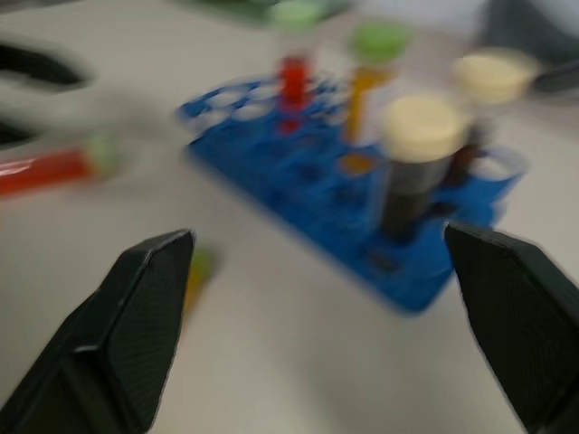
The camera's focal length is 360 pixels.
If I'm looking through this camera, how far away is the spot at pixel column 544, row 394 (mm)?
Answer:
Around 62 millimeters
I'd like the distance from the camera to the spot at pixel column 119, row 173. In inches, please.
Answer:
Around 12 inches
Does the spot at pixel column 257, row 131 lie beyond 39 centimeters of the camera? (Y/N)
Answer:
N
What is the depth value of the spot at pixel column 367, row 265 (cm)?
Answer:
Around 24 centimeters
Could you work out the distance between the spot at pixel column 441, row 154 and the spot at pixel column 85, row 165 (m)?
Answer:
Around 0.27 meters
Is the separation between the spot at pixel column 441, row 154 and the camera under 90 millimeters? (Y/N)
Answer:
N
